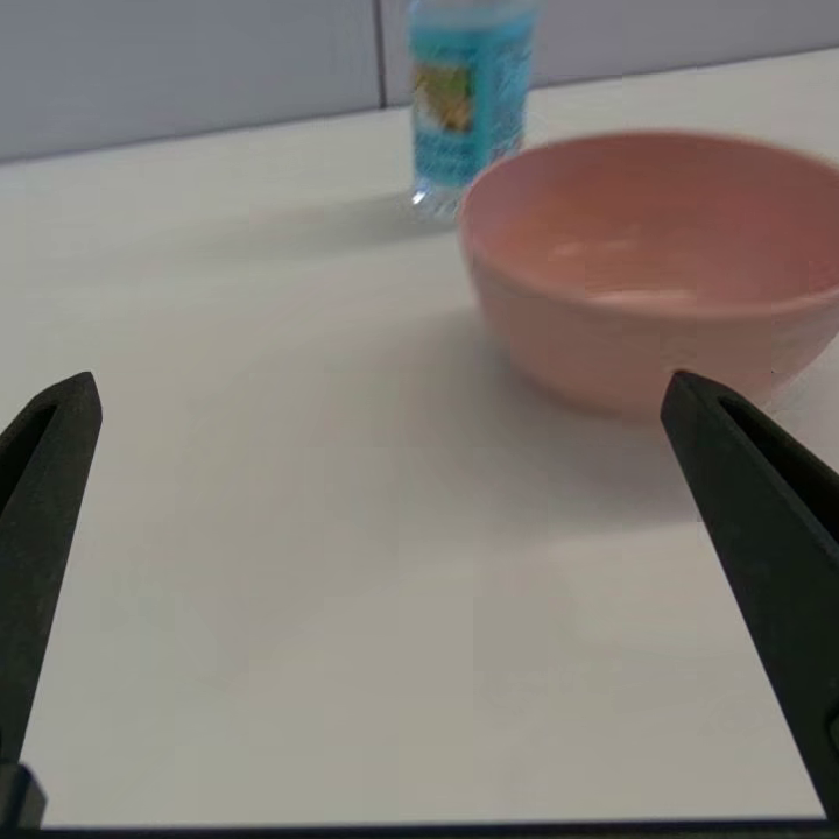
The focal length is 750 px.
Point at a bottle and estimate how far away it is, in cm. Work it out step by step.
Pixel: (466, 33)
Opposite edges: (410, 109), (523, 109)
Size in the image = 523 - 410 = 113 px
Actual size ≈ 6.1 cm
Distance from the camera = focal length * actual size / size in the image = 750 * 6.1 / 113 = 40.5 cm
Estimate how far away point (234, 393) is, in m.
0.340
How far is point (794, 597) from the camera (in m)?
0.087
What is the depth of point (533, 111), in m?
0.562
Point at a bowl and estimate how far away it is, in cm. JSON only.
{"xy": [678, 252], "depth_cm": 33.6}
